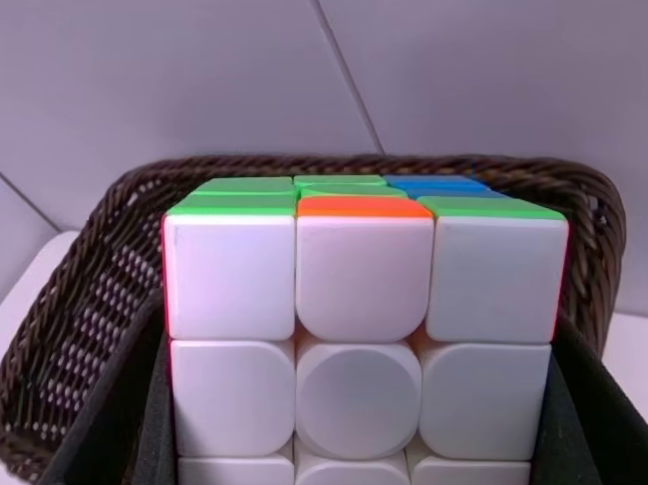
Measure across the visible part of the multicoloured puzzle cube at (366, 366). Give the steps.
Actual size ~ 5.9 cm
Opposite edges: (171, 366), (546, 366)
Size in pixels = 546 - 171 = 375 px
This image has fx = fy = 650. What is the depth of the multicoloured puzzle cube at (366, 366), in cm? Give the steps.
Distance = focal length * actual size / size in pixels = 650 * 5.9 / 375 = 10.2 cm
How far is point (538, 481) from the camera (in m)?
0.103
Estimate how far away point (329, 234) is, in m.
0.095
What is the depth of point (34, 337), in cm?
37.1
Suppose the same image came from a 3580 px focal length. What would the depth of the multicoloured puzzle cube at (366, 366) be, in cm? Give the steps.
Distance = focal length * actual size / size in pixels = 3580 * 5.9 / 375 = 56.3 cm
